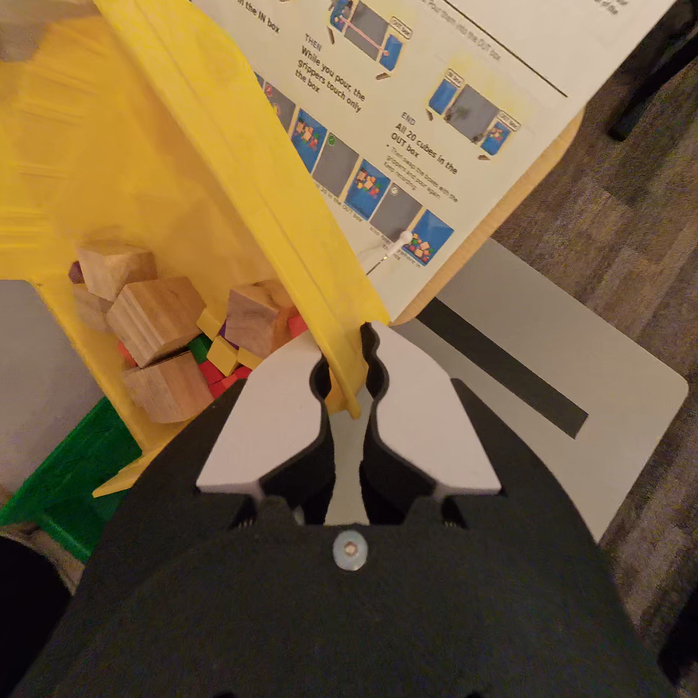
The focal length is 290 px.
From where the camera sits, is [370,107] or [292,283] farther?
[370,107]

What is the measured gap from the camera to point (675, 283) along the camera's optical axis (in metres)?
1.24

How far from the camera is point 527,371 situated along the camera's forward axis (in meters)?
0.48

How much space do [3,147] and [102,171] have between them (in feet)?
0.14

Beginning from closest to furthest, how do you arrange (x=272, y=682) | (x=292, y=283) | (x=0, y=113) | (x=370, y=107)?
(x=272, y=682) < (x=292, y=283) < (x=0, y=113) < (x=370, y=107)

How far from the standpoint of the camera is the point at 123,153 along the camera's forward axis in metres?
0.19

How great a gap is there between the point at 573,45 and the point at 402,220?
13.1 cm

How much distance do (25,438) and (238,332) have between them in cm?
49.2

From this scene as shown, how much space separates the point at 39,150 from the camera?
6.43 inches

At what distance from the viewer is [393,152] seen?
0.734ft

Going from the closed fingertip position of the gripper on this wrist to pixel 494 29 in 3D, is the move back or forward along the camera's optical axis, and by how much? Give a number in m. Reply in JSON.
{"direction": "forward", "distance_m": 0.029}

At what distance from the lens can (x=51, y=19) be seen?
11.3cm

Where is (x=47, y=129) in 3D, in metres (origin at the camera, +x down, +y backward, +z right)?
(-0.118, -0.157, -0.162)

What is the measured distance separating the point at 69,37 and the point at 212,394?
21.9 centimetres

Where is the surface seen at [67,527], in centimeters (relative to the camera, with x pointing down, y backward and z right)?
(23.4, -38.4, -36.9)

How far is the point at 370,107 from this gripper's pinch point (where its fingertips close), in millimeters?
182

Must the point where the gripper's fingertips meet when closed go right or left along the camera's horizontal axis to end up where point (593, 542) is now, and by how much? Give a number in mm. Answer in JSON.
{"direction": "right", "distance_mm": 45}

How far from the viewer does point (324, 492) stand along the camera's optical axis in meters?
0.44

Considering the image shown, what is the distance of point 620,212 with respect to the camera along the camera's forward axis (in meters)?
1.25

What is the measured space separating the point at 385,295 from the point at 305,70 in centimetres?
18.3

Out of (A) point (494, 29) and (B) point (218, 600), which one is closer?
(B) point (218, 600)

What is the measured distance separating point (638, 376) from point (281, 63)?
2.121 ft

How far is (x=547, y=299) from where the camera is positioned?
0.49 meters

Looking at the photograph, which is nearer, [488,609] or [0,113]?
[488,609]

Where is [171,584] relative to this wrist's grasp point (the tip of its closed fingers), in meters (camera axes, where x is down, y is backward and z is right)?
(0.046, 0.099, -0.028)

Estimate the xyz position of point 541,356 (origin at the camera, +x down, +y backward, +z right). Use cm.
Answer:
(1.2, -48.0, 31.5)

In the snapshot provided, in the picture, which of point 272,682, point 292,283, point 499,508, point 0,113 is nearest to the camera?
point 272,682
